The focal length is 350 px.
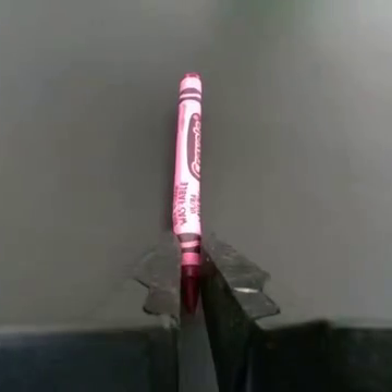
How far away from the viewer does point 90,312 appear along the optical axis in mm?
96

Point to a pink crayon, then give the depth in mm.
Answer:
[188,163], 120 mm

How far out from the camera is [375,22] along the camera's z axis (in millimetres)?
243

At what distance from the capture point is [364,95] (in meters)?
0.193

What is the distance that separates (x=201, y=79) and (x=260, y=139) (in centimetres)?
3.9

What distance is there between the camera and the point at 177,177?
118 millimetres

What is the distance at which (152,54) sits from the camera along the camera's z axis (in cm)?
16.0

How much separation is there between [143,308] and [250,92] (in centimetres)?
12.6

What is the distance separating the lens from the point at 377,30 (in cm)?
23.7

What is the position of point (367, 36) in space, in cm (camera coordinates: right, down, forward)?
(10.5, -9.9, 22.9)

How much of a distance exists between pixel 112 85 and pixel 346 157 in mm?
106

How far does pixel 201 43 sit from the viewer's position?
0.175 meters

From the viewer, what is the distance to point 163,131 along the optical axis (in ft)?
0.455

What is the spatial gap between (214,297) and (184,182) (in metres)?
0.040

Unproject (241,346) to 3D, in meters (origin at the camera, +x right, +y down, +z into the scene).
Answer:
(0.009, 0.031, 0.075)

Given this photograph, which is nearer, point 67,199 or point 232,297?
point 232,297

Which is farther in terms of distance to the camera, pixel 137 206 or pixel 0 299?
pixel 137 206

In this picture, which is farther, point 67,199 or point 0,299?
point 67,199
